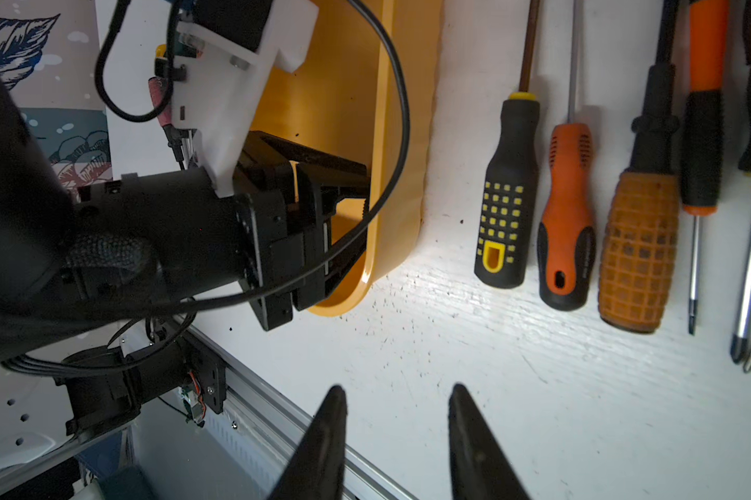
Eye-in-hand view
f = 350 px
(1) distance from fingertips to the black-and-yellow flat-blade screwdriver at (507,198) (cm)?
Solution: Approx. 11.1 centimetres
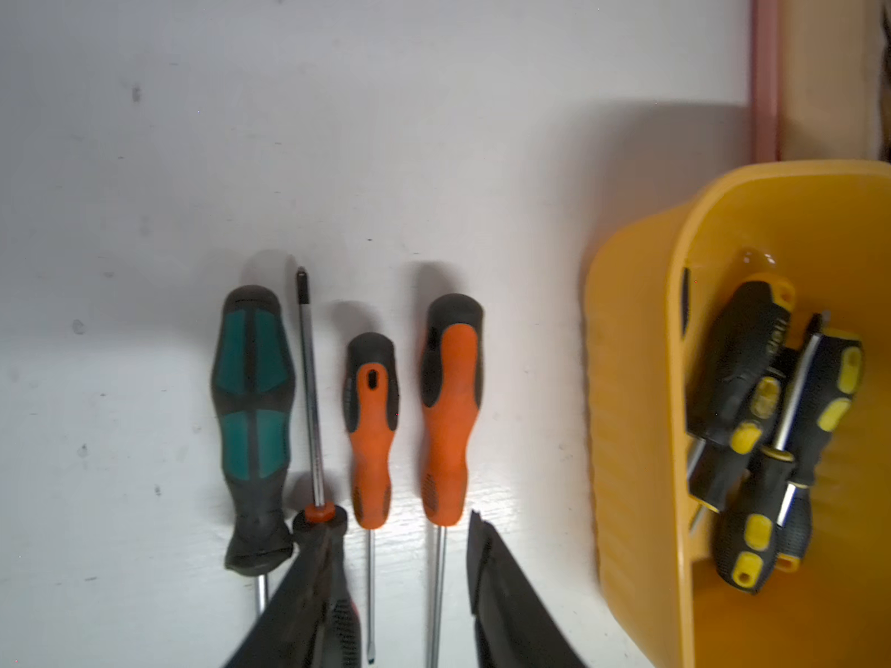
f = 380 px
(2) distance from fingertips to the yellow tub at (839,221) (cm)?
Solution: Approx. 25.1 centimetres
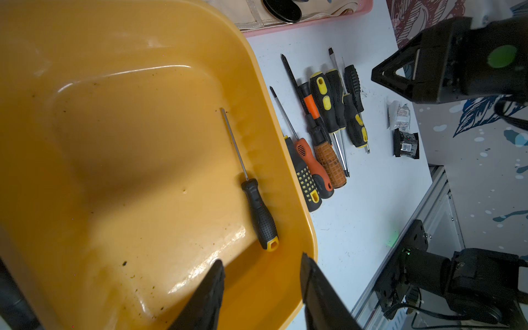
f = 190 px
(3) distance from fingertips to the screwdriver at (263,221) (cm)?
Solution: Approx. 9.9 centimetres
